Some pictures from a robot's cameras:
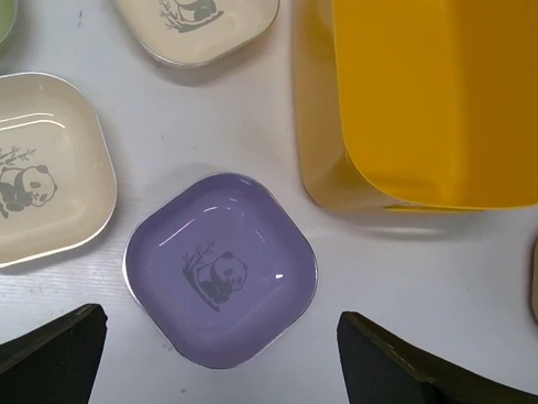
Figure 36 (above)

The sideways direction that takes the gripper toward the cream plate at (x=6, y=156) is left.
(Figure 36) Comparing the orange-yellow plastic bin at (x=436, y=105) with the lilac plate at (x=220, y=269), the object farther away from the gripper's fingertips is the orange-yellow plastic bin.
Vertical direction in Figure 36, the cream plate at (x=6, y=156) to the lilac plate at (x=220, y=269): down.
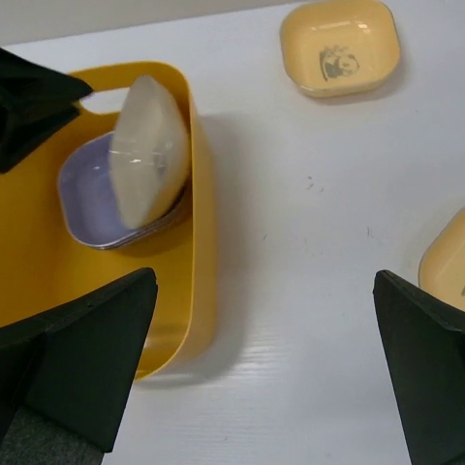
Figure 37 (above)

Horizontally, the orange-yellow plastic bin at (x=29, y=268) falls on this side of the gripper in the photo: left
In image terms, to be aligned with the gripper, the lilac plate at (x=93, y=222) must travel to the right.
